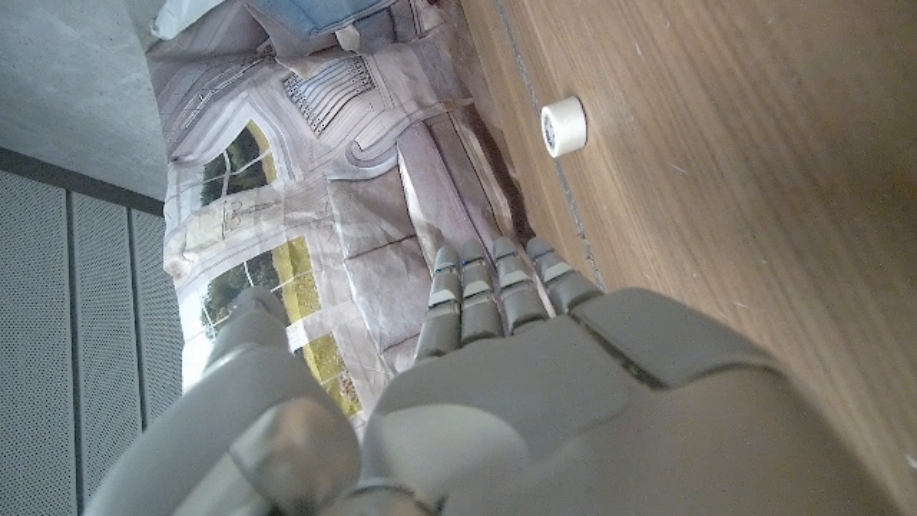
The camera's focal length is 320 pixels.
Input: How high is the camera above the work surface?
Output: 11.2cm
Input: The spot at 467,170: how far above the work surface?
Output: 8.9cm
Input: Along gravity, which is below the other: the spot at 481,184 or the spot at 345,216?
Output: The spot at 481,184
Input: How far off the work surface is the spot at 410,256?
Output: 23.8cm
